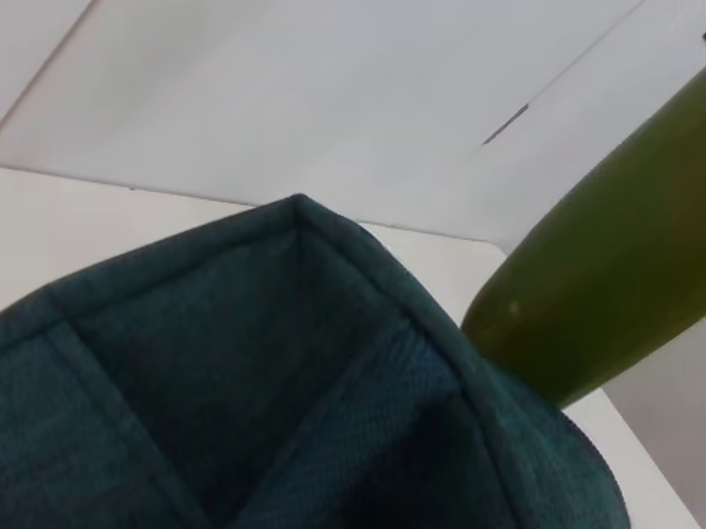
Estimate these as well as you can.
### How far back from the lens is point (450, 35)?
~21.4in.

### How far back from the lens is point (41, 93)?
~16.1in.

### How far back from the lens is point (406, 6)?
~19.6in.

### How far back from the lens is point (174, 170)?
~20.3in.

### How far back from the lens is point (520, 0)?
~21.8in.

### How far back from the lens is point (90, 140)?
~17.9in.

